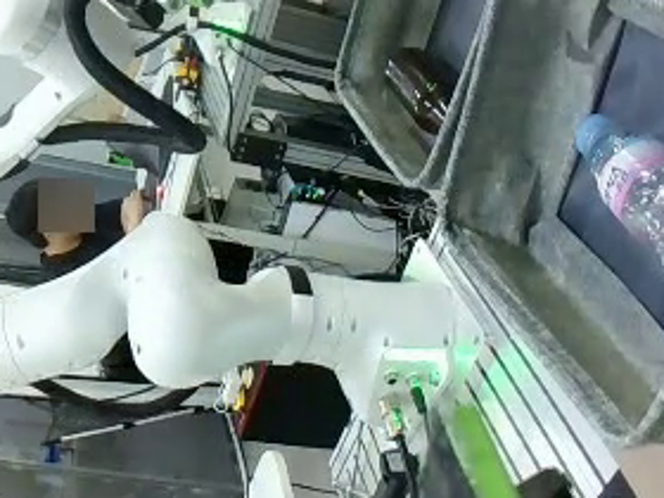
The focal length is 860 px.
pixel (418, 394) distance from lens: 1046 millimeters.
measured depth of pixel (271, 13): 2262 millimeters.
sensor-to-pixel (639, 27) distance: 580 millimeters.
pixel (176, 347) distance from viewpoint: 944 millimeters.
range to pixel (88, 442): 3916 millimeters.
